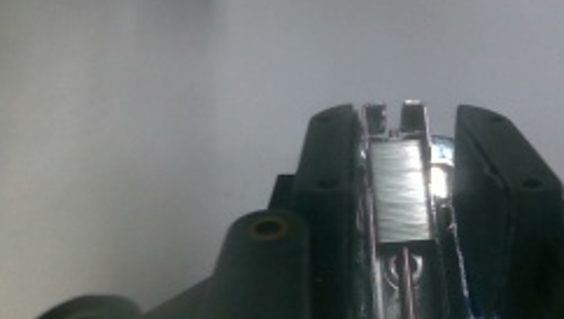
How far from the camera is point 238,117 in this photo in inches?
6.73

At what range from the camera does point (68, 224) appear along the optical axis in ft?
0.53

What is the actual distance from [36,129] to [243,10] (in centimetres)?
8.2

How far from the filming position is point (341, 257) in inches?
2.96

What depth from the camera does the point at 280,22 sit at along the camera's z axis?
0.19 metres

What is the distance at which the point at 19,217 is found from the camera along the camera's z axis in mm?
167

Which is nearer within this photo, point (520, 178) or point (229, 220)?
point (520, 178)

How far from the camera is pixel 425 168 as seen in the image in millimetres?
92

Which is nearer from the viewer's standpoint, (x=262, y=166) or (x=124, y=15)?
(x=262, y=166)

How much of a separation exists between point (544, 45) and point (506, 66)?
0.02m

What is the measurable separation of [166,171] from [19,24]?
0.09m

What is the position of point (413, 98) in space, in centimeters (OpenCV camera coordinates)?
(4.4, -2.0, 16.3)

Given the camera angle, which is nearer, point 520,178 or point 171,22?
point 520,178

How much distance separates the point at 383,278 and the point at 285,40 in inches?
4.61

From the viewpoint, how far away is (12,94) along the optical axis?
0.626 ft

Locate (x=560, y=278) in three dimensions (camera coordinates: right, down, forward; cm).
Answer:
(3.7, 1.6, 6.5)

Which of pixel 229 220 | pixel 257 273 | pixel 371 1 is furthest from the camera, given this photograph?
pixel 371 1

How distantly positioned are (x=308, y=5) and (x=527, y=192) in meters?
0.14

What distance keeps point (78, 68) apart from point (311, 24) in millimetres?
85

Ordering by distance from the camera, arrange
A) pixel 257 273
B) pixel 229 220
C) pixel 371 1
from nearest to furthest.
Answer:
pixel 257 273
pixel 229 220
pixel 371 1

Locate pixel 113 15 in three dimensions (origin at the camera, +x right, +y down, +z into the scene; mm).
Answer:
(-64, -56, 202)

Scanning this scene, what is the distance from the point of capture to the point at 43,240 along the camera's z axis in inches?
6.37

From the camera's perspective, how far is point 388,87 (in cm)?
16.7
